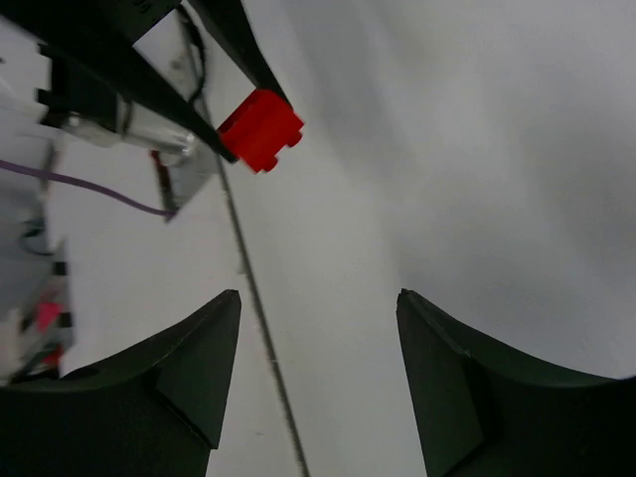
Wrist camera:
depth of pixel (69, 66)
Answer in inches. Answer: 15.0 inches
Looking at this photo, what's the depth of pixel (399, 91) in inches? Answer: 12.2 inches
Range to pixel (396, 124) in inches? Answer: 12.2 inches
